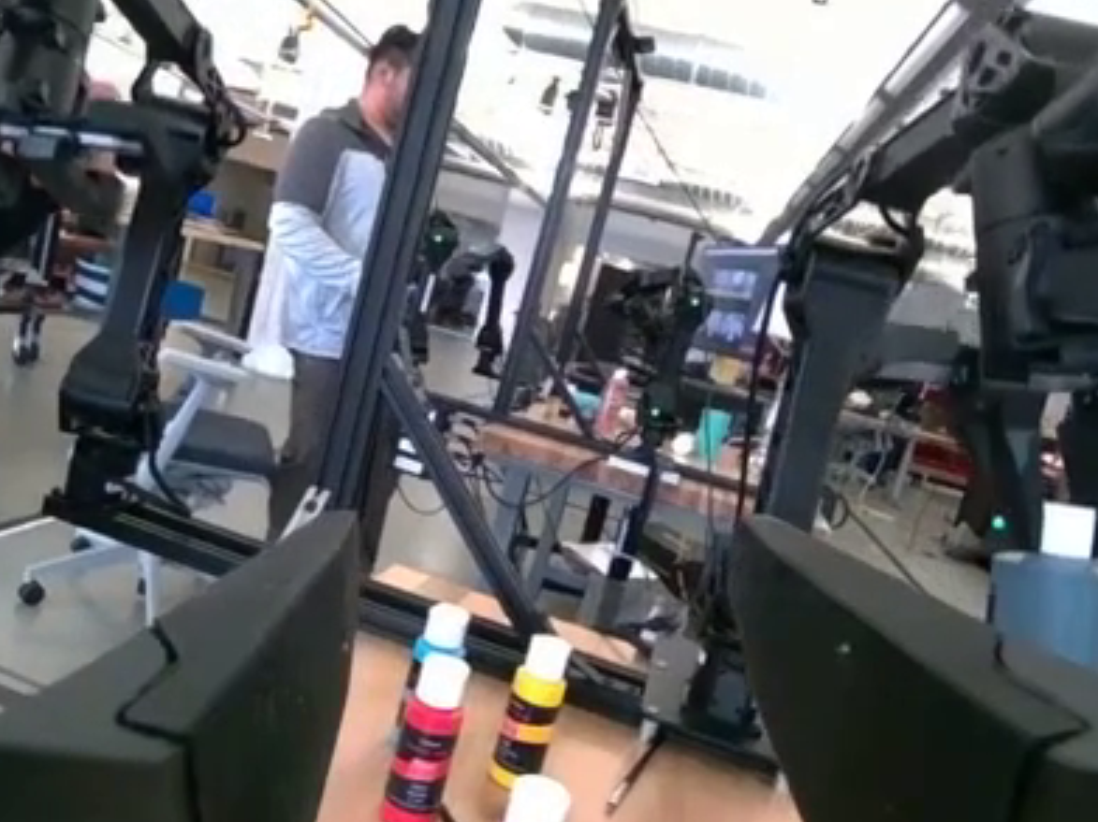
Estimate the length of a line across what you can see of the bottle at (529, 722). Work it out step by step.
Real span ≈ 10.0 cm
Edges: (512, 783), (554, 634)
Span in the image = √((554 - 512)² + (783 - 634)²) = 155 px
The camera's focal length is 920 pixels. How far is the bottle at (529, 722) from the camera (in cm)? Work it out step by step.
Depth = focal length × real span / span in the image = 920 × 10.0 / 155 = 59.4 cm
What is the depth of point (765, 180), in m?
5.040
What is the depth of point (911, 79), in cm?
346.1
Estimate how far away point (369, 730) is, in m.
0.627
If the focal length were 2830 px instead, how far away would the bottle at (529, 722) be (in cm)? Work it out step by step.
Depth = focal length × real span / span in the image = 2830 × 10.0 / 155 = 182.6 cm
